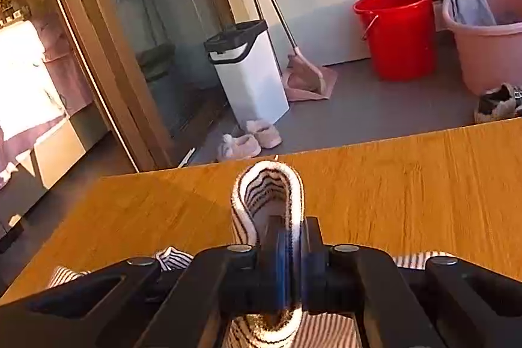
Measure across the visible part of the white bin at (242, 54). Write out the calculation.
Physical size ≈ 22.4 cm
Edge pixels: (222, 82), (277, 67)
Size in pixels = √((277 - 222)² + (82 - 67)²) = 57 px
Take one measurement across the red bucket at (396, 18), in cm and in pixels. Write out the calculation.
Physical size ≈ 27.0 cm
Edge pixels: (367, 41), (434, 27)
Size in pixels = √((434 - 367)² + (41 - 27)²) = 68 px
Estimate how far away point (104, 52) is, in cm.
133.0
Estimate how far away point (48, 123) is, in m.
1.669
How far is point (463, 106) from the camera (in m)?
1.430
